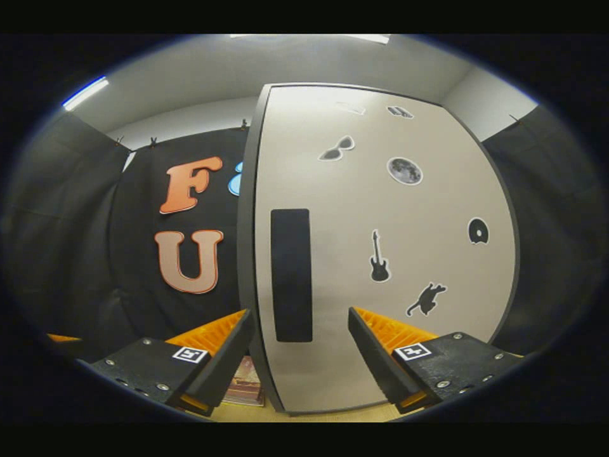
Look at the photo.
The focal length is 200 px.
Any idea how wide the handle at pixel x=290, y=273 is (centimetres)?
3.3 cm
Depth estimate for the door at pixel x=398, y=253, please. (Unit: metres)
0.184 m
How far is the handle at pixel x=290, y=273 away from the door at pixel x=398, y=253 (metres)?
0.110 m
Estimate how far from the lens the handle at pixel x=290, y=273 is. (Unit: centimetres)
16.6 cm
